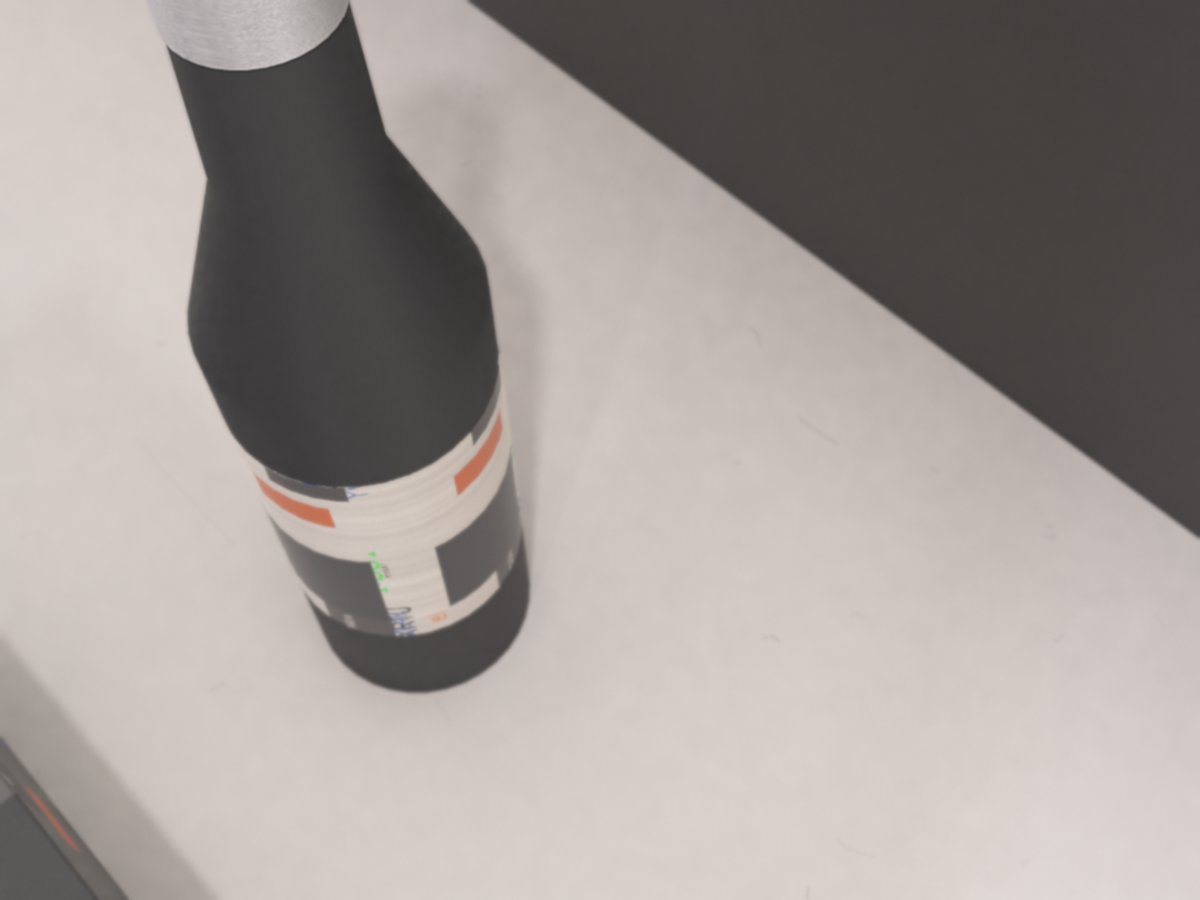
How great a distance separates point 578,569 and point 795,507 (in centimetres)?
6.6

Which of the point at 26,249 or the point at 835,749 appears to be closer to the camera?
the point at 835,749

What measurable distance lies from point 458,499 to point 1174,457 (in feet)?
0.678

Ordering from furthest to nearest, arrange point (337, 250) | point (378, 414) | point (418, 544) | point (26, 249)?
1. point (26, 249)
2. point (418, 544)
3. point (378, 414)
4. point (337, 250)

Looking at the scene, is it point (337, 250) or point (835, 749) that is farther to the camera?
point (835, 749)

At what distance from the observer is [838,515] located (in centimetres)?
40.9

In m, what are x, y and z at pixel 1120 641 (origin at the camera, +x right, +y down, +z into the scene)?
(0.143, 0.053, 0.388)

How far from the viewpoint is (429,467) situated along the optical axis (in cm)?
28.7

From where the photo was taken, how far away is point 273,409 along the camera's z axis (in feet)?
0.865

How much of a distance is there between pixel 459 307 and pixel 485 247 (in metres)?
0.198

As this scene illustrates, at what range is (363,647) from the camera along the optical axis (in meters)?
0.360

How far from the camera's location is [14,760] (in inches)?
14.24

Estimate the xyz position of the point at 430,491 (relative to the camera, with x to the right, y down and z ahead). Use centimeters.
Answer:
(-3.5, 0.9, 29.5)

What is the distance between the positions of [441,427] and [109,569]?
0.558ft

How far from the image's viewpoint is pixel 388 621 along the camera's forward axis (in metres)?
0.341

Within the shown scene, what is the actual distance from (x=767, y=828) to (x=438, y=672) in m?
0.094

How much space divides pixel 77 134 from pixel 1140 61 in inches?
13.77

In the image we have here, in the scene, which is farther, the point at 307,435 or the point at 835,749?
the point at 835,749

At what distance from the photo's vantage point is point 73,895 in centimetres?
30.2

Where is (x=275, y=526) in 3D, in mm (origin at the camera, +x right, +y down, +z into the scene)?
(-74, 18, 323)

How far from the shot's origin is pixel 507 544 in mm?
347

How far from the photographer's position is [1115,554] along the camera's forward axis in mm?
401

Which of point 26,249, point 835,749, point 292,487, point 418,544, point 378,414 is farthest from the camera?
point 26,249
